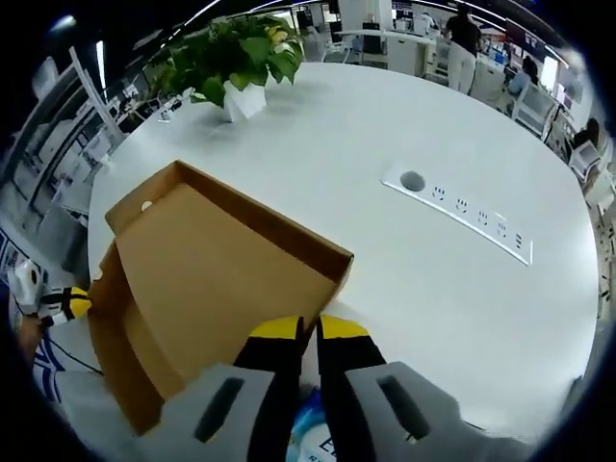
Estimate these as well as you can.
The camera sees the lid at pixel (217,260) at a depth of 7.1 in.
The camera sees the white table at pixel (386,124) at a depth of 14.2 in.
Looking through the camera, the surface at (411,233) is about 9.3 in away.
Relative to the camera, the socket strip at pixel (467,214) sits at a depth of 9.1 in.
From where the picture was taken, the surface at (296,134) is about 15.0 in away.
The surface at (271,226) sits 7.1 in from the camera.
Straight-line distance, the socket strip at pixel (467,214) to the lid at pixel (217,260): 13.0 in.
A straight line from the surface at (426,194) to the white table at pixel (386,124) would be 7.6 in long.
